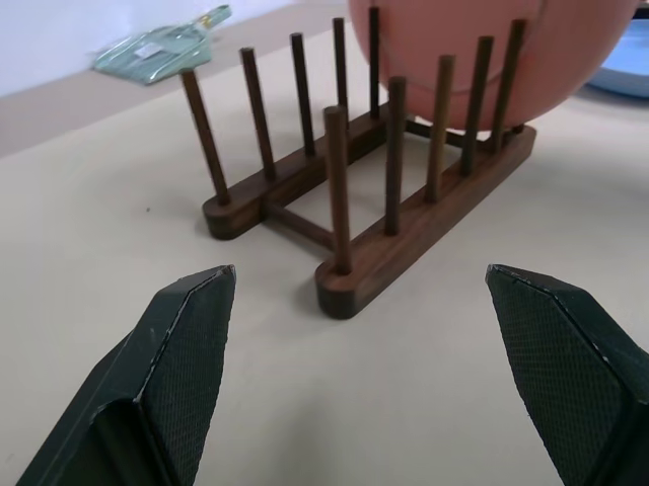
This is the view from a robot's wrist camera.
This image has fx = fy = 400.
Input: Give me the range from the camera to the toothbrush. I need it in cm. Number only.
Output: no toothbrush visible
Input: How far does the camera sit from the spot at pixel column 357, row 141? I need it in cm. Number only.
Output: 30.0
Input: Can you see a small packet?
Output: yes
Input: What's the depth of the spot at pixel column 51, row 76 in this frame? I need it in cm. Number only.
Output: 52.6
